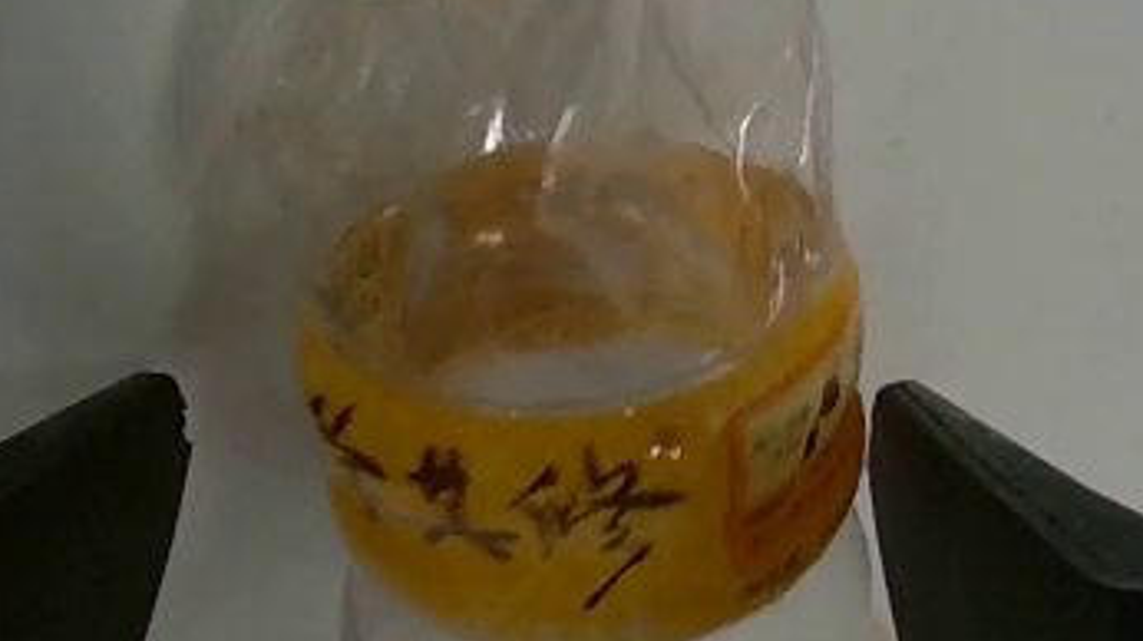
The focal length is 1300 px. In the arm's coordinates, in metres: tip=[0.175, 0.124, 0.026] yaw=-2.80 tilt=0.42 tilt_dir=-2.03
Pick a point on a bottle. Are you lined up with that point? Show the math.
Bottle: at (583, 332)
Going straight down, the gripper lands at: (520, 404)
Offset right in the picture ~ 0.001 m
Offset up in the picture ~ 0.026 m
Picture right, in the arm's axes = (cos(yaw), sin(yaw)) = (cos(-2.80), sin(-2.80)) = (-0.942, -0.335)
Picture up, in the arm's axes = (-sin(yaw), cos(yaw)) = (0.335, -0.942)
Move = offset right * picture right + offset up * picture up = 0.001 * (-0.942, -0.335) + 0.026 * (0.335, -0.942) = (0.008, -0.025) m
New position = tip + move = (0.175, 0.124) + (0.008, -0.025) = (0.183, 0.099) m
Distance to move = sqrt(0.008**2 + (-0.025)**2) = 0.026 m
Lined up (within 0.02 m)? 0.026 >= 0.02, so no
